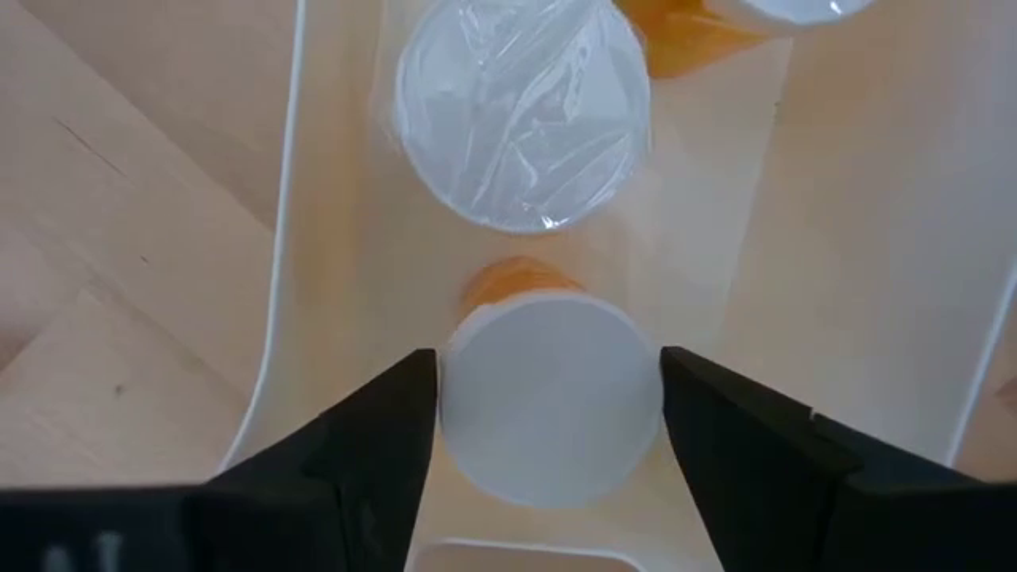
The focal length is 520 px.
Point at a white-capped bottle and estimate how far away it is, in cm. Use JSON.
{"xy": [523, 112], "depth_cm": 8.9}
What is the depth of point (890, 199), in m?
0.17
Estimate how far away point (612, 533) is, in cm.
19.0
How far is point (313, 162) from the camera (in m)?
0.16
